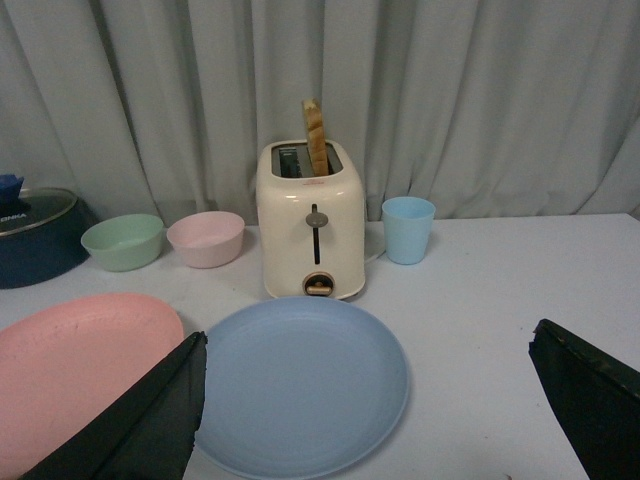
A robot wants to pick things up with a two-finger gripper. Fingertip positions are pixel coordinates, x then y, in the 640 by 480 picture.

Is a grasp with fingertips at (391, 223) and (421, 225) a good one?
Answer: No

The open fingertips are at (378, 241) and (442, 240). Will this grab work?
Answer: No

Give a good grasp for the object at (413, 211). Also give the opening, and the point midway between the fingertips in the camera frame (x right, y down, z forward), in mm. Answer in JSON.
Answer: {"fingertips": [[376, 219], [437, 226]], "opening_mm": 90, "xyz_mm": [128, -33, 596]}

